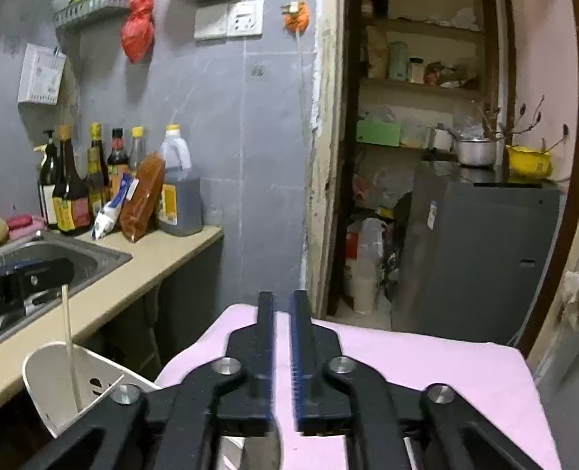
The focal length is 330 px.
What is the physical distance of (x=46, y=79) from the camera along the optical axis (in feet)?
2.015

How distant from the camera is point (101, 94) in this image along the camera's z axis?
0.774 metres

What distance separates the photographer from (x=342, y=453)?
263mm

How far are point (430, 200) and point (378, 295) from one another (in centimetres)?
77.5

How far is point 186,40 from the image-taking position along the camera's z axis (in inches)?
26.05

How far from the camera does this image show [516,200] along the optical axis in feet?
3.025

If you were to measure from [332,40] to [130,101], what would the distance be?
55.1cm

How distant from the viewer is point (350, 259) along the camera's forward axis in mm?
1673

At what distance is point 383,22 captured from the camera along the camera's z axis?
158.3 cm

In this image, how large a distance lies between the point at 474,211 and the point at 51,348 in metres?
1.126

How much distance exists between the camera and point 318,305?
0.847 metres

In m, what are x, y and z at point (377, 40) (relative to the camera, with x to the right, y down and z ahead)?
(0.535, -1.139, 1.633)

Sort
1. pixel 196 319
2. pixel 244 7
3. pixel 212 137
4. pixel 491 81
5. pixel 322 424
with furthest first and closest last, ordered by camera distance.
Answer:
pixel 491 81
pixel 196 319
pixel 212 137
pixel 244 7
pixel 322 424

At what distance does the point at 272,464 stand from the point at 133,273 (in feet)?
1.695

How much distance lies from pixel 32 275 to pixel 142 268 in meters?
0.449

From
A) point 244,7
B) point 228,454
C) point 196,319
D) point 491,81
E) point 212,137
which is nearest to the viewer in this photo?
point 228,454

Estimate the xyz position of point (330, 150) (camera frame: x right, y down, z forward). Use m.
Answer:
(0.090, -0.183, 0.691)

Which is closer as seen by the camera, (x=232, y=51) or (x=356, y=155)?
(x=232, y=51)

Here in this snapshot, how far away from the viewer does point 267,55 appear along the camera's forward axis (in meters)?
0.635

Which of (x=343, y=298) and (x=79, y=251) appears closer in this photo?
(x=79, y=251)

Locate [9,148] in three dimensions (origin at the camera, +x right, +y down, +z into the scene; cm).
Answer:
(-74.5, -21.9, 60.6)

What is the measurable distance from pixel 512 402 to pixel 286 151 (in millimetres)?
637

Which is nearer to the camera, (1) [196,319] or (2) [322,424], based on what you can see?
(2) [322,424]
